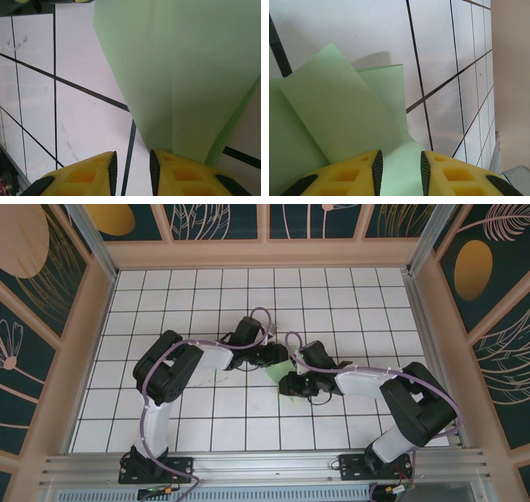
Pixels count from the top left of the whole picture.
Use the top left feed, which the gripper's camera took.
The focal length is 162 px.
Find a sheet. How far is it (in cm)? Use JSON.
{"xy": [183, 73], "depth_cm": 8.0}
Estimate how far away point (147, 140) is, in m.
0.102
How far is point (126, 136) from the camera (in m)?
0.112
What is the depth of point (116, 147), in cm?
12.1
